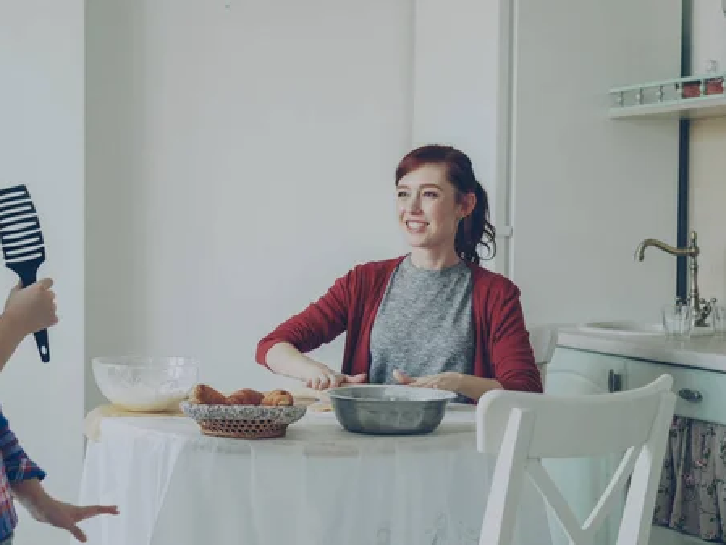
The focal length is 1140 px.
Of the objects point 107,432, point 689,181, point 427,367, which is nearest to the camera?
point 107,432

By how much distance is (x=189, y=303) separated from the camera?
3.35 metres

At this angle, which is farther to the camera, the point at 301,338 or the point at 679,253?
the point at 679,253

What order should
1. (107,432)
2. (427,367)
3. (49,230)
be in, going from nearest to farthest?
(107,432) → (427,367) → (49,230)

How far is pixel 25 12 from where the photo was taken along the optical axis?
2888 mm

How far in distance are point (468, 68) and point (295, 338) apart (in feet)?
3.76

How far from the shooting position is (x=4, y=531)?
1.54 meters

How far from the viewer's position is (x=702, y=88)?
121 inches

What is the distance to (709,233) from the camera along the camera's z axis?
340cm

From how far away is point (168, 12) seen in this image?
328 cm

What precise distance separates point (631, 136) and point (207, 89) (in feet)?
4.08

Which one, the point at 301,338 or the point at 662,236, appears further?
the point at 662,236

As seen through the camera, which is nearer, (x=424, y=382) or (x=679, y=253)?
(x=424, y=382)

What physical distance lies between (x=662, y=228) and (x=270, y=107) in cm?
122

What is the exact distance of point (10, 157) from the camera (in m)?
2.89

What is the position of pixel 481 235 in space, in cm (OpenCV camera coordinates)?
(28, -9, 270)

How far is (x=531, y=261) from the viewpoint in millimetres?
3226

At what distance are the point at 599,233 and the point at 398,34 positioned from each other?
0.91m

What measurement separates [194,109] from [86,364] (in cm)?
80

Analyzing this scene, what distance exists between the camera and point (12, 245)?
1.77m

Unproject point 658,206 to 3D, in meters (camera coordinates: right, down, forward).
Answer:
(0.87, -0.20, 3.42)

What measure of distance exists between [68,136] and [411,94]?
1.18 m

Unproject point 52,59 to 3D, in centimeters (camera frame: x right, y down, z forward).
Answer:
(-80, -55, 293)
